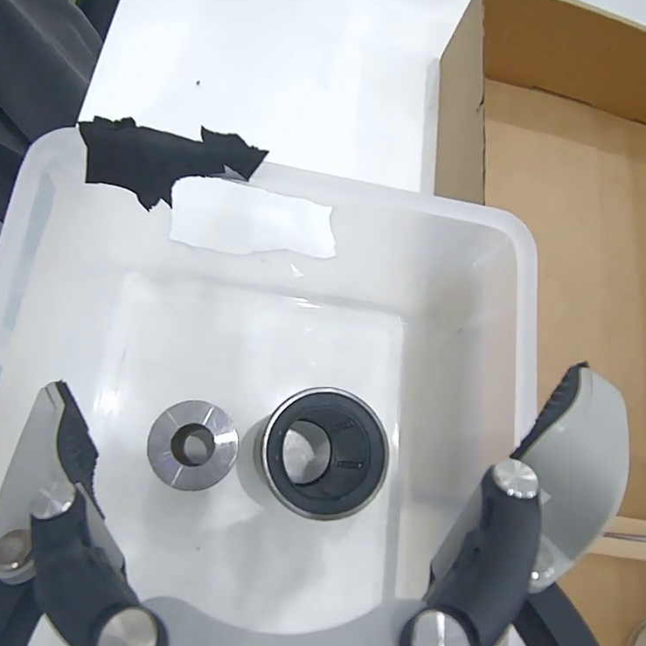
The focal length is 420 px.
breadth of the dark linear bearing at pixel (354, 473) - 1.9 inches.
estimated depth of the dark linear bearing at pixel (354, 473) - 7.0 inches.
